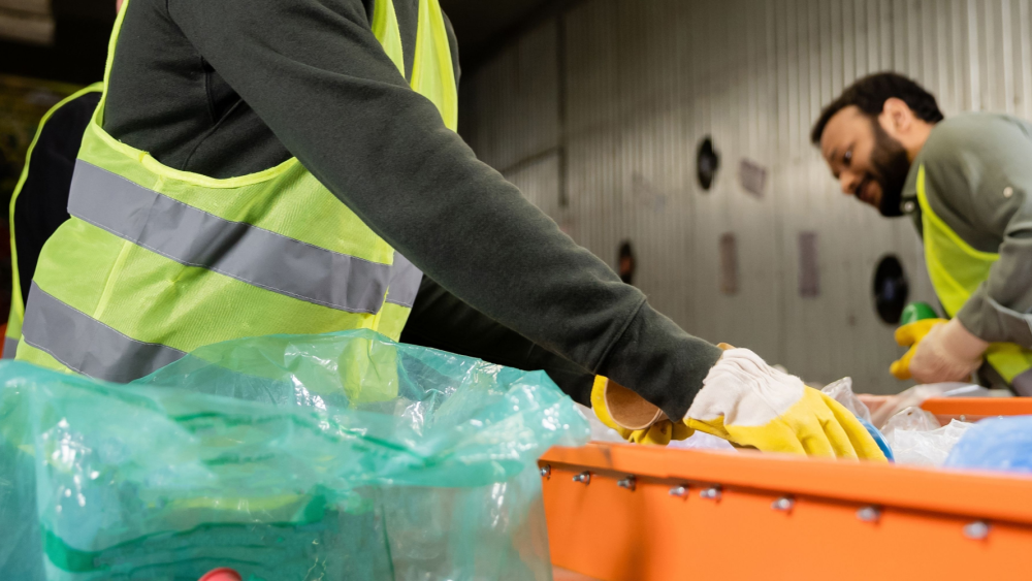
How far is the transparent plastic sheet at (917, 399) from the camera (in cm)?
162.6
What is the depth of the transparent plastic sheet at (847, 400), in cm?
131.9
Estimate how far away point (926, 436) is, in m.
1.03
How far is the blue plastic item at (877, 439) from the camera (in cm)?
82.6
